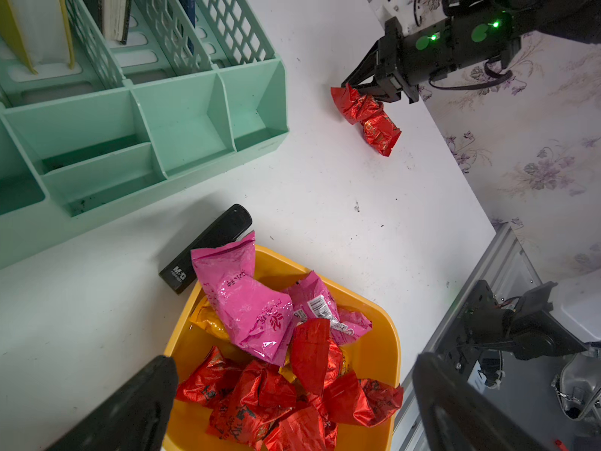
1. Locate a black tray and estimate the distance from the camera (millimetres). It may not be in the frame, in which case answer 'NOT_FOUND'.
NOT_FOUND
